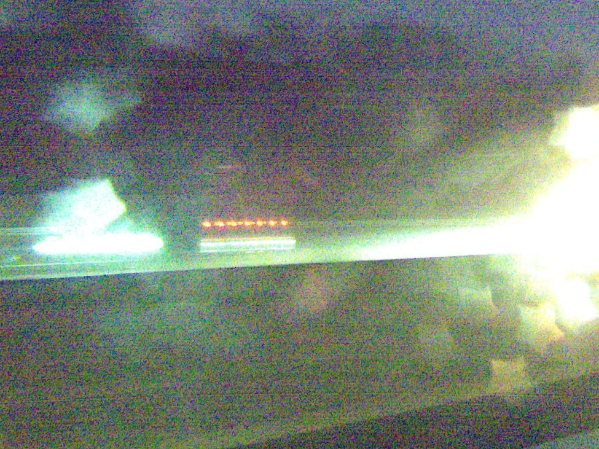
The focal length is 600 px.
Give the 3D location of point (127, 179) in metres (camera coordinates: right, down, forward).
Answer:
(-8.05, -2.10, 29.77)

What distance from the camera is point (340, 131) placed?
4098cm

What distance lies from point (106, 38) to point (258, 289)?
3972cm

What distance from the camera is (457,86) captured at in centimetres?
5087

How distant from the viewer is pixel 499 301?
4562mm

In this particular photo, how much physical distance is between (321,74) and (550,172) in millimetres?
19616

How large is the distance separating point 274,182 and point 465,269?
28.6 m

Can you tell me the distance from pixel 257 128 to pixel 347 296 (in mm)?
34603

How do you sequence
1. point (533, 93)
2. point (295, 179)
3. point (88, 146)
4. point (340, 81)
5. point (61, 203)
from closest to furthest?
point (61, 203) < point (88, 146) < point (295, 179) < point (340, 81) < point (533, 93)

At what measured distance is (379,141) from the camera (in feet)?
137

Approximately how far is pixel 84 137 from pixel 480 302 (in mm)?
28235

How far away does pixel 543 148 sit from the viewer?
4716 centimetres

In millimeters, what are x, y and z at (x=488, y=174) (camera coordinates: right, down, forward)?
(13779, -3469, 42764)

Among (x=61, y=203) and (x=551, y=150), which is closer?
(x=61, y=203)

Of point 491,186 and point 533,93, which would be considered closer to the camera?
point 491,186

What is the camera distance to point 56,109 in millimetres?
29378

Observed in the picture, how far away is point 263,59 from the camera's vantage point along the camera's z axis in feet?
145

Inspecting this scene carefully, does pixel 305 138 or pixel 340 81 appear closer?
pixel 305 138

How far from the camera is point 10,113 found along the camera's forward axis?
93.8ft

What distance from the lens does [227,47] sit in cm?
4514

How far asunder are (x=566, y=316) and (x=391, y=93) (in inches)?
1787

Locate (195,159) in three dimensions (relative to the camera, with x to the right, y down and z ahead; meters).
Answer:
(-5.33, -3.29, 32.08)

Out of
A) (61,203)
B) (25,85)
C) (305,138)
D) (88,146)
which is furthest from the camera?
(305,138)
